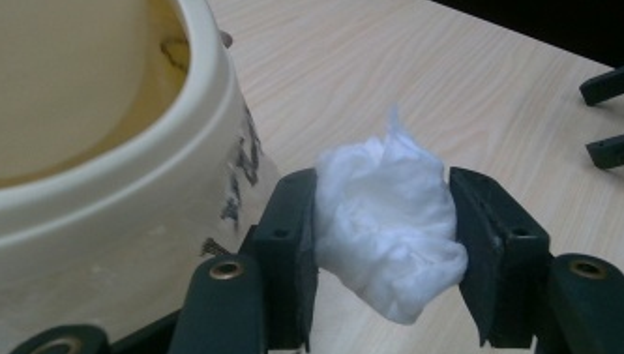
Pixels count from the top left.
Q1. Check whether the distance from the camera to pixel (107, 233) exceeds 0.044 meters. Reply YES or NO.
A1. YES

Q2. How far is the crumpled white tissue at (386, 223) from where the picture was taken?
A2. 9.3 centimeters from the camera.

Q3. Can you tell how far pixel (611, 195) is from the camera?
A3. 28.0 centimeters or so.

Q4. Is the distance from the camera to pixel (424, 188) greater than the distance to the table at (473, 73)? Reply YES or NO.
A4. NO

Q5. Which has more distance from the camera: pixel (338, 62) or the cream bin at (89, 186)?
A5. Pixel (338, 62) is more distant.

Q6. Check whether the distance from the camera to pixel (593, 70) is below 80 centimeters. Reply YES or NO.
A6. YES

